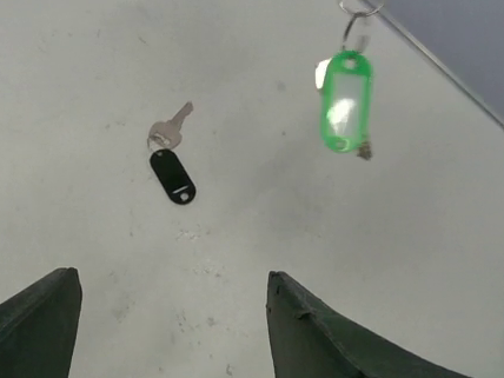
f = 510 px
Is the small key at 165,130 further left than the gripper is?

Yes.

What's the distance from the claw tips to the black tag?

About 249 millimeters from the black tag.

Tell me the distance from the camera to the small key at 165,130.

409 millimeters, roughly.

